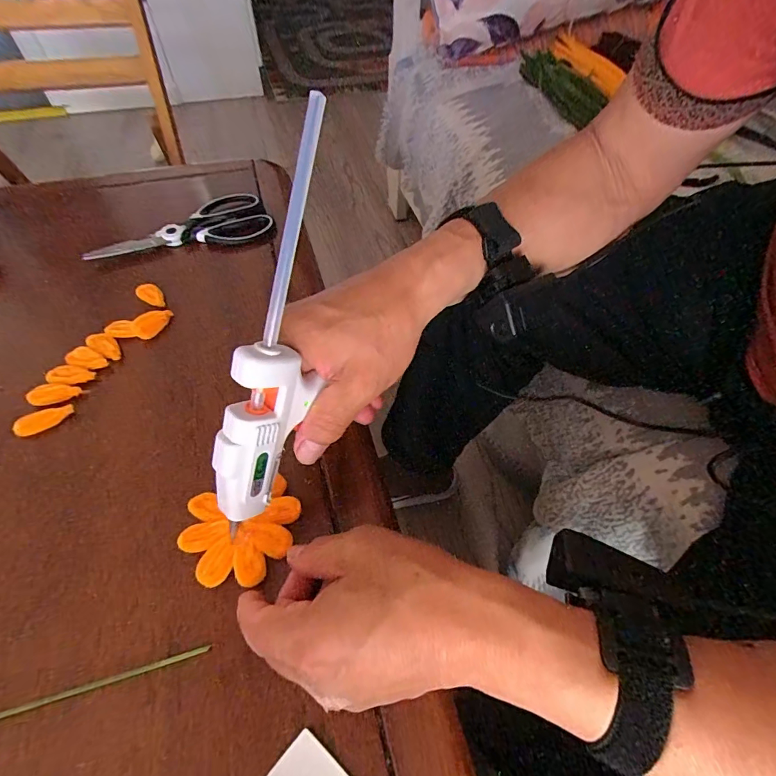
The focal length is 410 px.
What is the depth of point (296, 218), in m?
0.208
